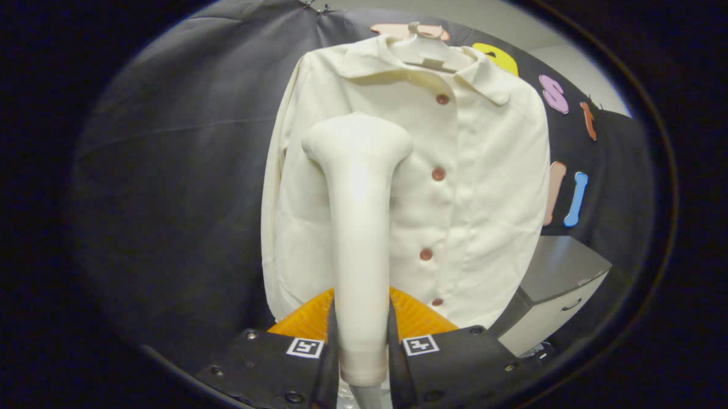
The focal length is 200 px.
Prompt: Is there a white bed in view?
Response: no

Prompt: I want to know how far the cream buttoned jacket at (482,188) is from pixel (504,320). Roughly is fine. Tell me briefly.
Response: About 11 in, straight-line.

